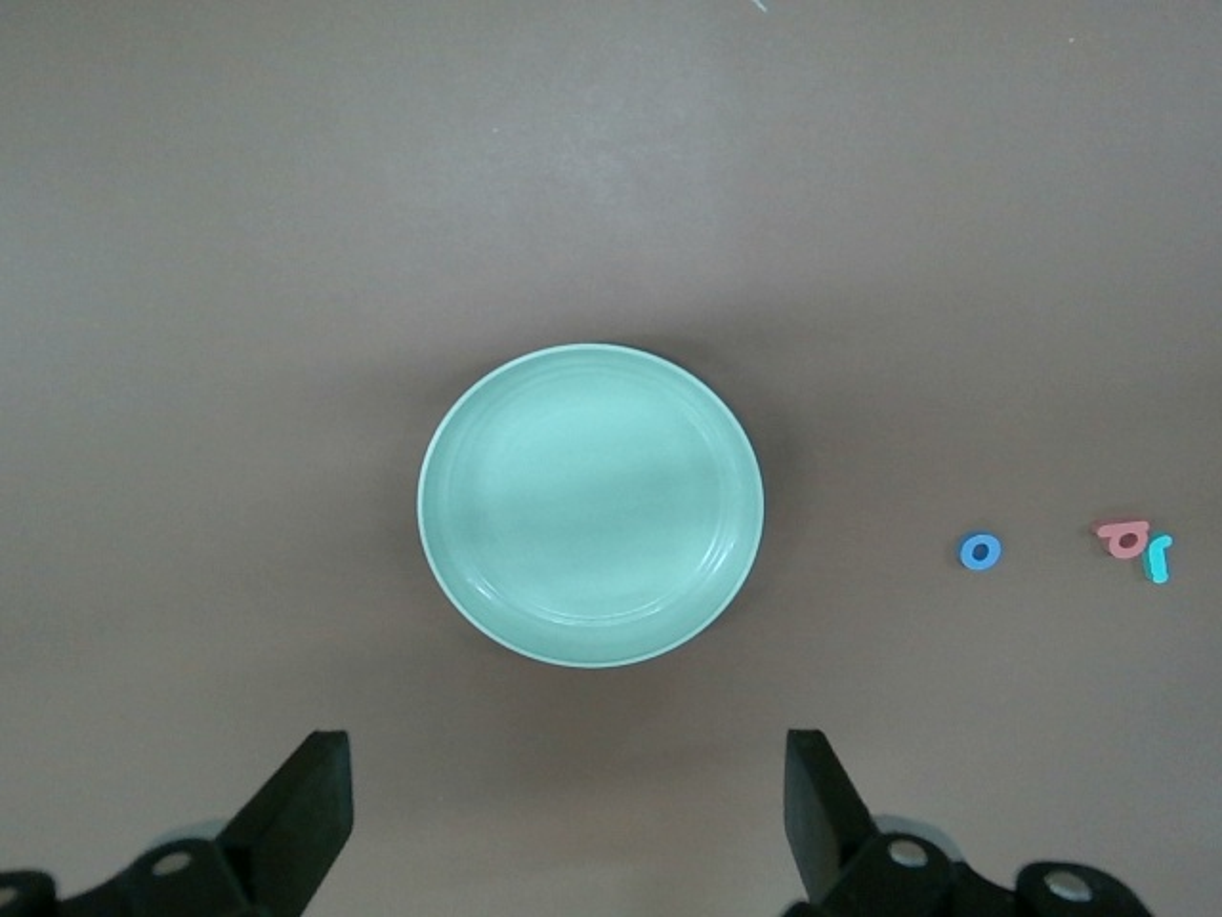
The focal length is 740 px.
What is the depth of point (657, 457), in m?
0.435
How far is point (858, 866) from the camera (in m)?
0.103
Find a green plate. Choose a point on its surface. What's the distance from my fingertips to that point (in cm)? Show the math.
Where the fingertips would meet: at (570, 746), depth ≈ 16.4 cm
Green plate: at (592, 501), depth ≈ 44.3 cm
Forward = object depth − fingertip depth = 44.3 − 16.4 = 27.9 cm
Right of the fingertips ≈ -0.4 cm
Down from the fingertips ≈ -4.2 cm
Distance = √(forward² + right² + down²) = √(27.9² + (-0.4)² + (-4.2)²) = 28.2 cm
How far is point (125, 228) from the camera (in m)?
0.395
